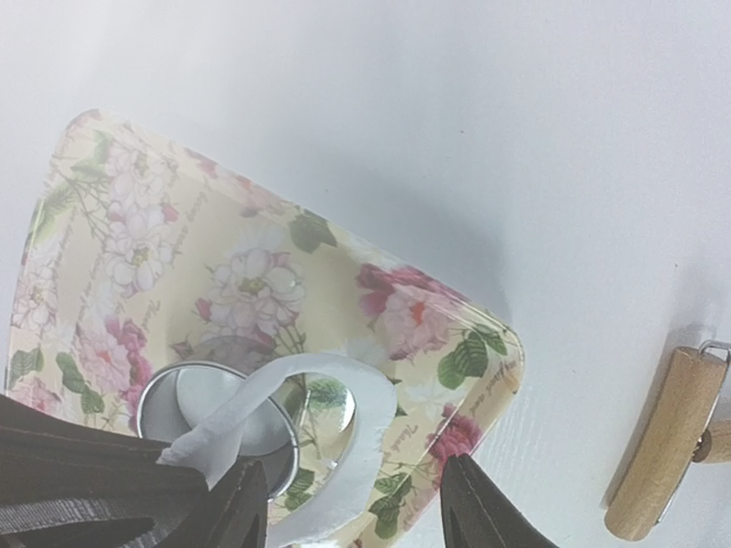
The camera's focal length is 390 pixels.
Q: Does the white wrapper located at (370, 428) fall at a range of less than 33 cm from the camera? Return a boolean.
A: true
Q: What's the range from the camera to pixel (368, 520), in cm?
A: approximately 17 cm
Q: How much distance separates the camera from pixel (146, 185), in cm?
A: approximately 14 cm
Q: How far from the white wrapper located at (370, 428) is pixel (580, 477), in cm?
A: approximately 12 cm
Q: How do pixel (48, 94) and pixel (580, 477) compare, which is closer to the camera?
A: pixel (48, 94)
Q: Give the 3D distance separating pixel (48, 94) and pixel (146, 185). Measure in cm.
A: approximately 8 cm
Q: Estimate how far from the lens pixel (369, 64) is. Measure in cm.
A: approximately 14 cm
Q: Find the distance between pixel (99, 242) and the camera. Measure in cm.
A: approximately 15 cm
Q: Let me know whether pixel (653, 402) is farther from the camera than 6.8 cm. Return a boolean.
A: true
